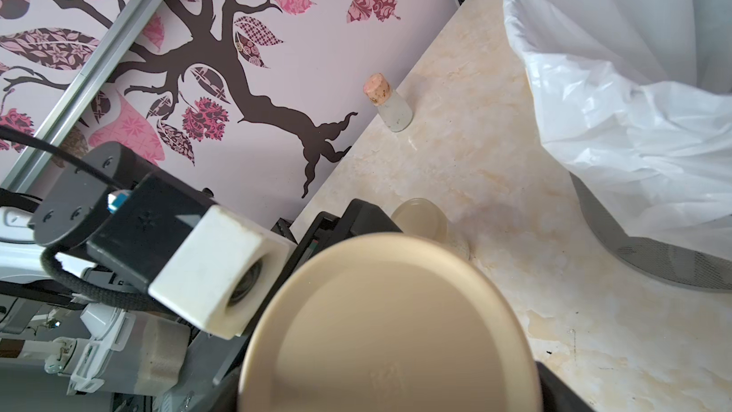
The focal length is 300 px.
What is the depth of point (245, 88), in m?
0.628
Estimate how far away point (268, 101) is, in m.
0.662
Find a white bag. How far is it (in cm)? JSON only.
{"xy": [627, 28], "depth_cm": 25.4}
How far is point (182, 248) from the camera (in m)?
0.096
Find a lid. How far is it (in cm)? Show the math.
Location: (391, 379)
Edges: (244, 362), (533, 362)
Size in the image = 533 - 244 = 289 px
Actual size ≈ 7.8 cm
Distance from the camera = focal length * actual size / size in the image = 300 * 7.8 / 289 = 8.1 cm
